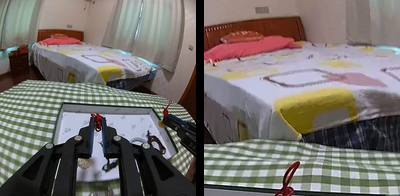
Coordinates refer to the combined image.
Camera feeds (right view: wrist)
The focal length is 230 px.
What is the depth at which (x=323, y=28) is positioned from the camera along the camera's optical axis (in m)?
2.604

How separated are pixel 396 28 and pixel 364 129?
1386mm

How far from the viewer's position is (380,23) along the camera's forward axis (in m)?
1.787

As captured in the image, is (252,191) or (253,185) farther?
(253,185)

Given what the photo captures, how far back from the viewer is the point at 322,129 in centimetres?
55.0

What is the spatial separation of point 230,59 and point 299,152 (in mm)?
1650

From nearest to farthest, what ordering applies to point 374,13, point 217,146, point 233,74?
point 217,146, point 233,74, point 374,13

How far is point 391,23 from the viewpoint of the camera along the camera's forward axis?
1.695 metres

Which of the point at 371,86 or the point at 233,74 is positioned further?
the point at 233,74

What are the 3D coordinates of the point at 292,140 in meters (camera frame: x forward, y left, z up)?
(0.498, 0.022, -0.092)

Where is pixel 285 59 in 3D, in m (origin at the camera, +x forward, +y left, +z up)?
(1.352, 0.092, 0.230)

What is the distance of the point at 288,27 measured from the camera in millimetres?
2820

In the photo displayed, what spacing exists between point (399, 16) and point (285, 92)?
1458 millimetres

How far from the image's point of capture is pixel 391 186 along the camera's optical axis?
0.302 metres

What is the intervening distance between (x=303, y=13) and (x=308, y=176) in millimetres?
2785

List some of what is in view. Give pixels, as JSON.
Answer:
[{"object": "box", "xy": [272, 191]}]

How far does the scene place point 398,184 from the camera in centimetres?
30.4

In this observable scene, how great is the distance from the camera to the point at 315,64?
41.10 inches
